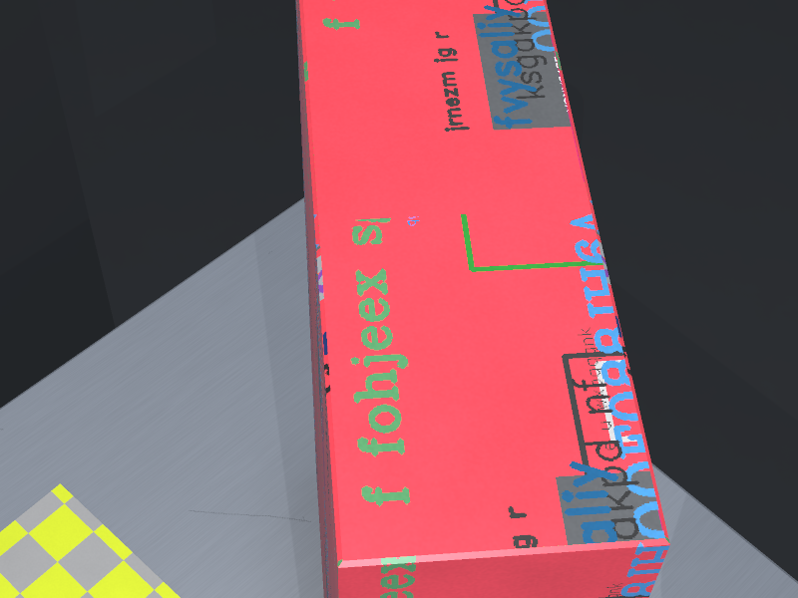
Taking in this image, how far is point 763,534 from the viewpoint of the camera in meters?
1.511

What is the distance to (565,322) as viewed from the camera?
24.7 cm

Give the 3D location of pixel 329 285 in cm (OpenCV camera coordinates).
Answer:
(-1.3, -0.2, 25.1)

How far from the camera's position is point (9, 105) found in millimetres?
862

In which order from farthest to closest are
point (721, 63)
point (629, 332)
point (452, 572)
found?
1. point (721, 63)
2. point (629, 332)
3. point (452, 572)

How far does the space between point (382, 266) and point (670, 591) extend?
33.7cm

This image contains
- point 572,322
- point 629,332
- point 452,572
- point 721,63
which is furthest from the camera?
point 721,63

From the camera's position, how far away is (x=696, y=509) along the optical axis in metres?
0.569

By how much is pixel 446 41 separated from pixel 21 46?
1.993ft

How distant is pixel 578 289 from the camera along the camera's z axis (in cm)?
25.2

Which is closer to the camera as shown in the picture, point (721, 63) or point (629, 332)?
point (629, 332)

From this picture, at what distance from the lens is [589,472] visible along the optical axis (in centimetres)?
22.9

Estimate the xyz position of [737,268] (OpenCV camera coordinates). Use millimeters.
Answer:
(428, -38, 1736)

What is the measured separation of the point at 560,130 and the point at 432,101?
2.7 cm

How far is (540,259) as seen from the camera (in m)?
0.256

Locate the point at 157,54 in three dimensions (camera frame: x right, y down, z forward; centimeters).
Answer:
(-34.2, -34.6, 194.2)

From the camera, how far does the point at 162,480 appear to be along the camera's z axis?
0.571 metres

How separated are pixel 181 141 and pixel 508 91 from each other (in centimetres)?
160.1

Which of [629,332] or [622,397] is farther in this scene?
[629,332]

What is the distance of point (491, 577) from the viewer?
0.226m

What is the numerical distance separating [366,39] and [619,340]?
0.090 meters

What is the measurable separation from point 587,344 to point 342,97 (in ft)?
0.248
